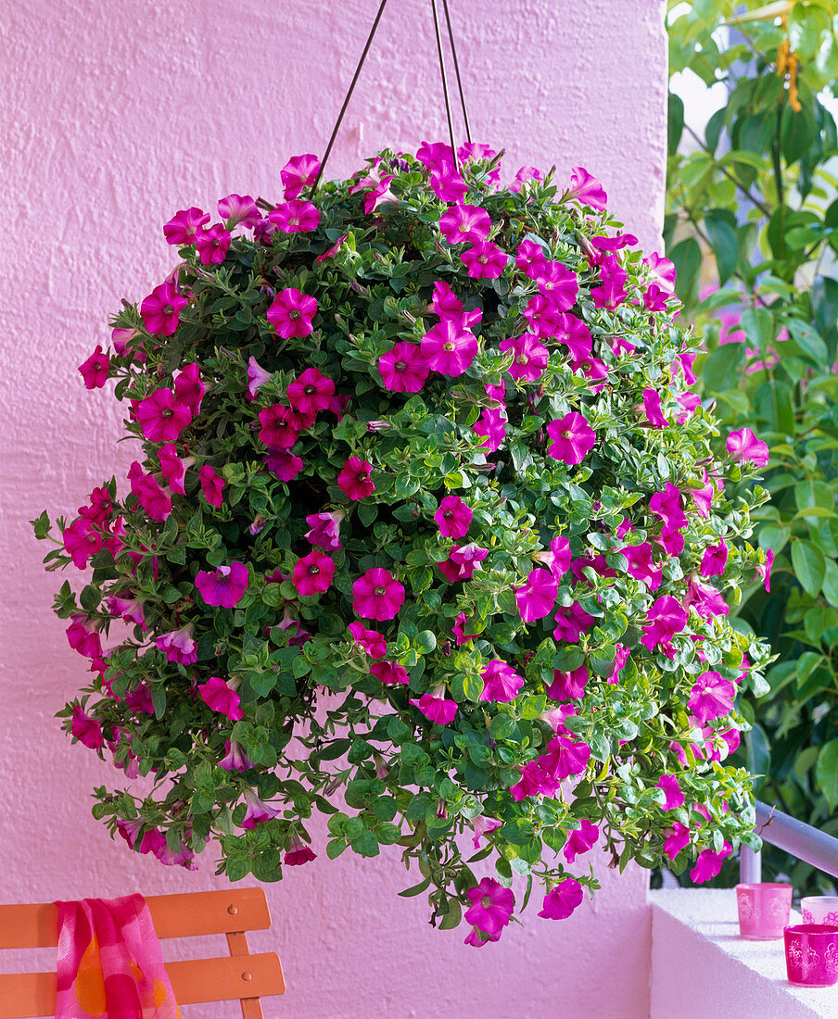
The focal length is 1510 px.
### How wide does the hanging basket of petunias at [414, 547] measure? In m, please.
0.604m, roughly.

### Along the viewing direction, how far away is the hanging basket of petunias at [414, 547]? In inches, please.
I'd estimate 48.6in.

